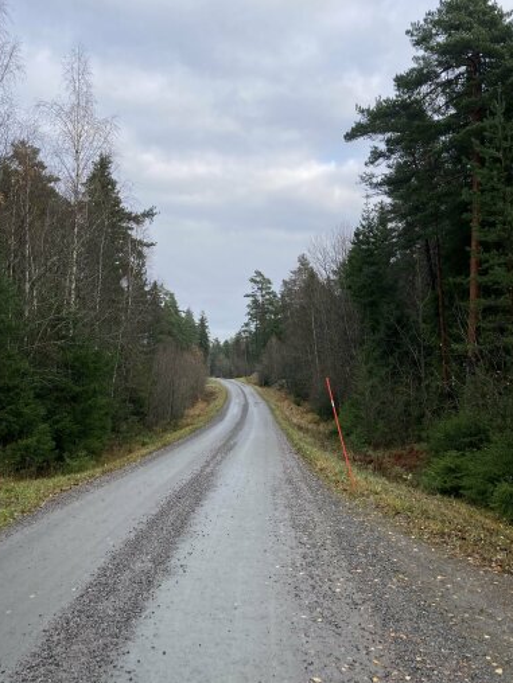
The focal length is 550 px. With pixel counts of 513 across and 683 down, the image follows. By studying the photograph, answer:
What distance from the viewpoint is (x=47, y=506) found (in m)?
9.95

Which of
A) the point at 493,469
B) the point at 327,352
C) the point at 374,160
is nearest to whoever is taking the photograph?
the point at 493,469

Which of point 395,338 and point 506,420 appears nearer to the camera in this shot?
point 506,420

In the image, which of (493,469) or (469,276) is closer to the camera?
(493,469)

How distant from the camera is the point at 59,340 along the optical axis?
17019 millimetres

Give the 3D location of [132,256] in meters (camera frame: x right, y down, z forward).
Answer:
(-6.45, -4.46, 28.19)

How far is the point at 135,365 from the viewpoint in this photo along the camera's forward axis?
26.7 meters

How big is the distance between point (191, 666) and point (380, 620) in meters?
1.81

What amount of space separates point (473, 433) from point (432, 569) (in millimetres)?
9265

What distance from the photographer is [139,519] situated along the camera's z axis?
8875mm

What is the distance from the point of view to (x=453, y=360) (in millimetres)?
21021

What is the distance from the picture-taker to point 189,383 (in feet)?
150

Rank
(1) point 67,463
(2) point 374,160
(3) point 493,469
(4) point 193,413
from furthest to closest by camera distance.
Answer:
(4) point 193,413 > (2) point 374,160 > (1) point 67,463 > (3) point 493,469

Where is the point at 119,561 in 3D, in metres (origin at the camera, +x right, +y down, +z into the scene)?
(-1.61, 2.56, 6.61)

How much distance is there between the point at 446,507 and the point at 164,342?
34.7 m

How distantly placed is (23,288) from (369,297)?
17.7 meters

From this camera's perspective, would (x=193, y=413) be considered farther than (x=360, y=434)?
Yes

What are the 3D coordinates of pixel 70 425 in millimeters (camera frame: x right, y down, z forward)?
(-5942, 2666, 17641)

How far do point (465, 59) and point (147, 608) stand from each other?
1750cm

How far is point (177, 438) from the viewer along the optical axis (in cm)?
2528

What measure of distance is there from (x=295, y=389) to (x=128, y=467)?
127 feet

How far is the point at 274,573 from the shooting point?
6313mm

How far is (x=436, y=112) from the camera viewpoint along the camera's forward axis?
1819 cm
